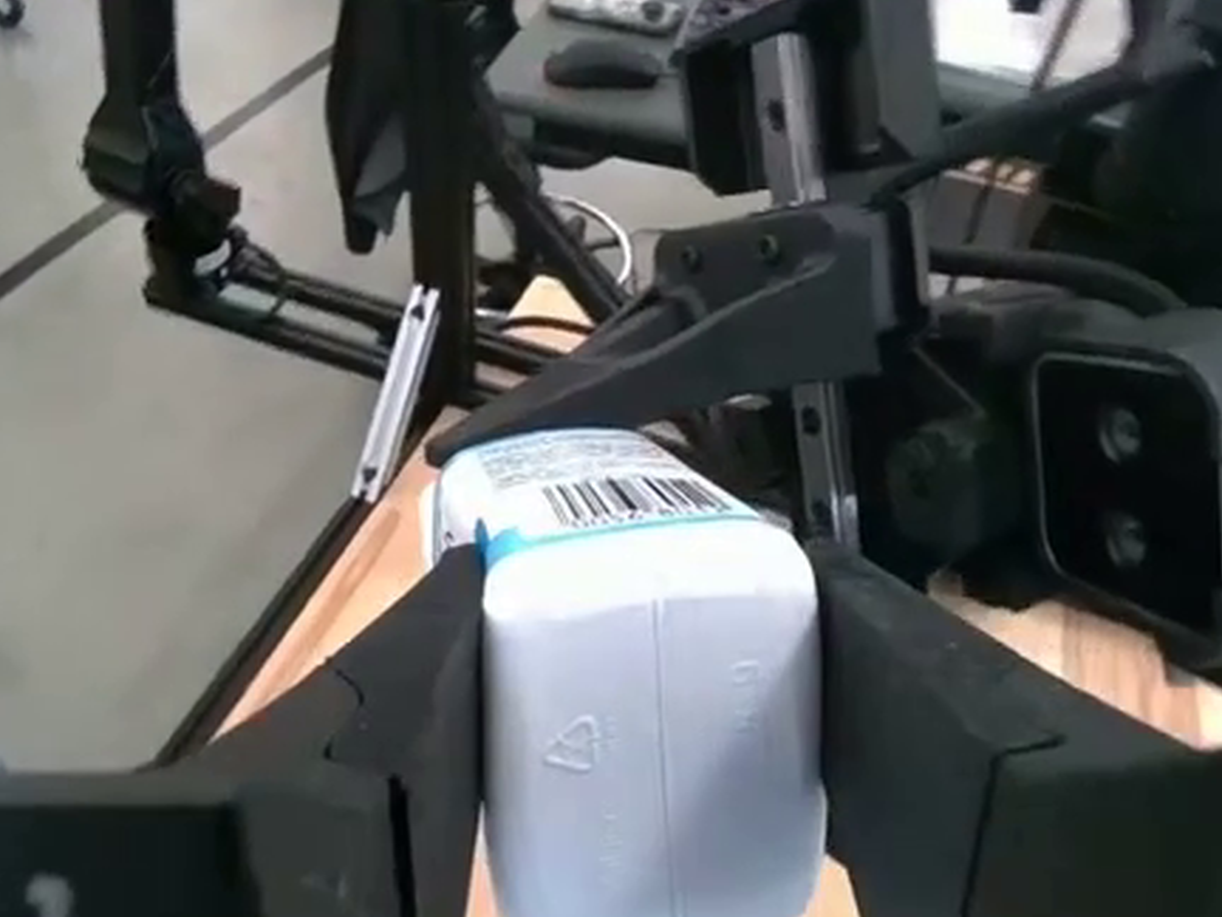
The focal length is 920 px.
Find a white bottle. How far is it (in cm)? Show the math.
Pixel: (654, 805)
Endpoints: (484, 689), (818, 678)
Span in pixels = sqrt((818 - 484)**2 + (689 - 678)**2) = 334 px
True span ~ 3.2 cm
Distance = focal length * true span / span in pixels = 920 * 3.2 / 334 = 8.8 cm
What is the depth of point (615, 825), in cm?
8.9
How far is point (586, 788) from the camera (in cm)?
8.8
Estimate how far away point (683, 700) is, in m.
0.088
